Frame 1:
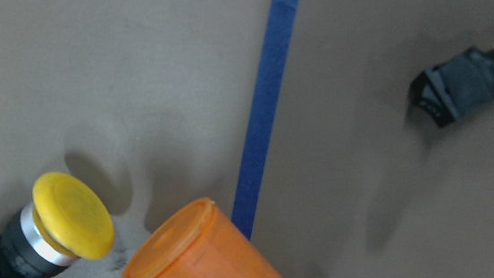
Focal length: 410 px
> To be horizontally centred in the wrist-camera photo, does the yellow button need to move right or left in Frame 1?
right
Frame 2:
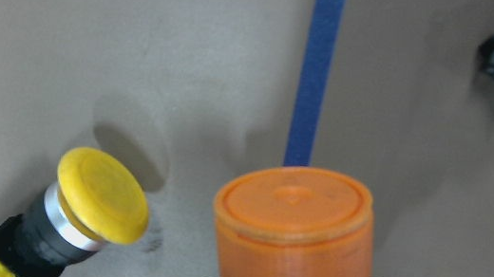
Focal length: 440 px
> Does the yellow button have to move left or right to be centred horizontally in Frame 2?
right
